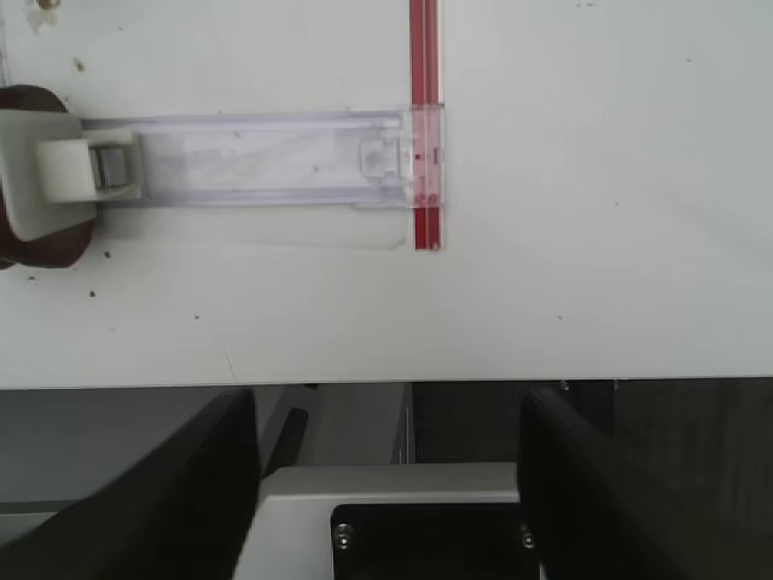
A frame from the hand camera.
<question>In order to align with the red strip, should the arm translate left or right?</question>
<answer>Right</answer>
<question>Tell me how much farther the gripper must advance to line up with the red strip. Use centimeters.</question>
<answer>13 cm</answer>
<question>State the up/down offset of the red strip from the gripper's pointing line in the gripper's frame. Use centimeters.</question>
<answer>Up 6 cm</answer>
